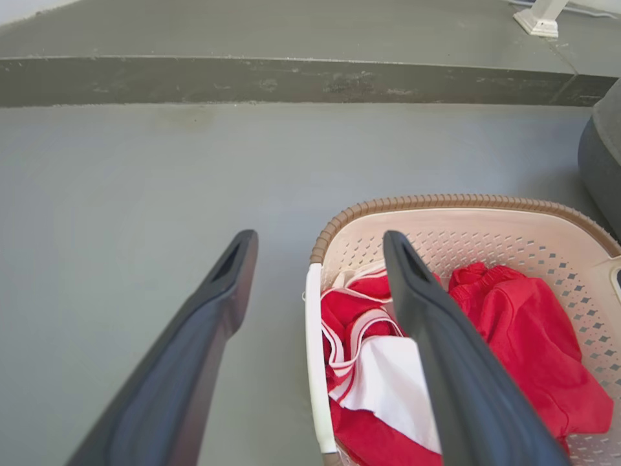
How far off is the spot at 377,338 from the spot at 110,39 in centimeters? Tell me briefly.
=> Roughly 50.6cm.
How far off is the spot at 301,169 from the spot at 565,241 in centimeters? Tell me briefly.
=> Roughly 30.7cm.
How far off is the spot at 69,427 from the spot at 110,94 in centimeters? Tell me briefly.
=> Roughly 41.4cm.
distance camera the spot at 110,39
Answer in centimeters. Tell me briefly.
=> 40.9cm or so.
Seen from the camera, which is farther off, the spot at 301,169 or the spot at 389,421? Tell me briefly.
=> I think the spot at 301,169.
